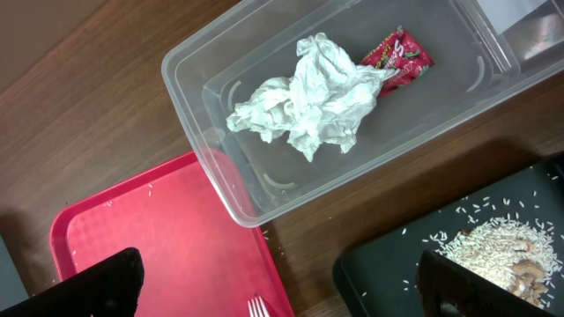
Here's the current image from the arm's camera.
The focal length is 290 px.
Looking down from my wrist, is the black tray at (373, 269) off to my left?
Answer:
No
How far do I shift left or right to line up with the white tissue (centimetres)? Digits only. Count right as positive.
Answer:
3.5
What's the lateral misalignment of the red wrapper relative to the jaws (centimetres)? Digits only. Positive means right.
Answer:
12.7
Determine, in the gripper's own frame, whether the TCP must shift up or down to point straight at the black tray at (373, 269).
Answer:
down
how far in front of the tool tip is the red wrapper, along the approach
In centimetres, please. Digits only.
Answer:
25.5
